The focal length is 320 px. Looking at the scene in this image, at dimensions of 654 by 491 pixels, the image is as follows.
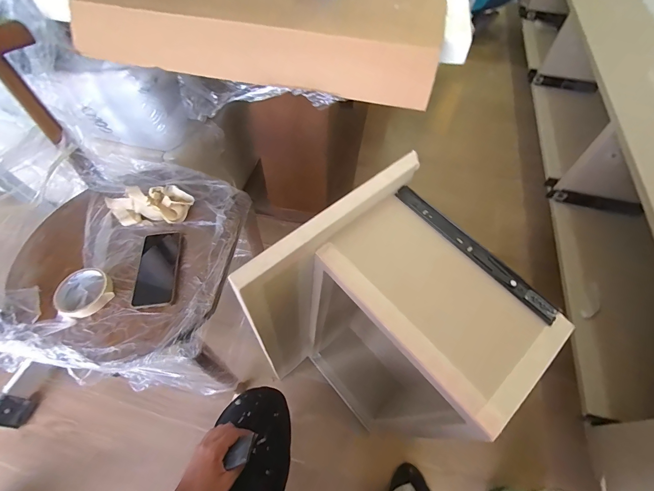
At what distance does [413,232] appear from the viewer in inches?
16.60

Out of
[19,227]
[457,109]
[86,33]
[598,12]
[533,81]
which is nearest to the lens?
[86,33]

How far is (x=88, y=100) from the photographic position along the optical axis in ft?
2.339

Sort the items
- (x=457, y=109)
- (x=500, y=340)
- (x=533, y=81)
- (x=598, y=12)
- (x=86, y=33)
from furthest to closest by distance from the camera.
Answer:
(x=457, y=109), (x=533, y=81), (x=598, y=12), (x=86, y=33), (x=500, y=340)

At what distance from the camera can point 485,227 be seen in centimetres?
117.3

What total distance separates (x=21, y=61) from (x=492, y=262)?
0.914 m

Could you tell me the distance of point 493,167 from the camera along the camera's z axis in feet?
4.571

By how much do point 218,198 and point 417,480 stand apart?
0.833 metres

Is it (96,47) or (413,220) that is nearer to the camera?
(413,220)

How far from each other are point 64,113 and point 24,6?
193 mm

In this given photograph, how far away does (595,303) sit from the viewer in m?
0.822

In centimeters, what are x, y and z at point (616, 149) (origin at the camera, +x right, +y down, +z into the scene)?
(77.3, -25.7, 84.5)

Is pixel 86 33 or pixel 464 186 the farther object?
pixel 464 186

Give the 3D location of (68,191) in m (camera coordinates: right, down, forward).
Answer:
(-0.577, -0.120, 0.706)

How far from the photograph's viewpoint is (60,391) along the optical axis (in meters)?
0.891

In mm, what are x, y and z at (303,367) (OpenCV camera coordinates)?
(-70, 360, 937)

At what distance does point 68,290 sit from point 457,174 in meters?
1.357

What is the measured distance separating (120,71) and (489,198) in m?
1.258

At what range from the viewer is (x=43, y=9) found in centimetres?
58.6

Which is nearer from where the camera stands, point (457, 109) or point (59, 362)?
point (59, 362)

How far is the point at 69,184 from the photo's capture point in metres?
0.701

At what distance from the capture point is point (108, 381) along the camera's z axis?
0.922 m

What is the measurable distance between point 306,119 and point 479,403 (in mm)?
920
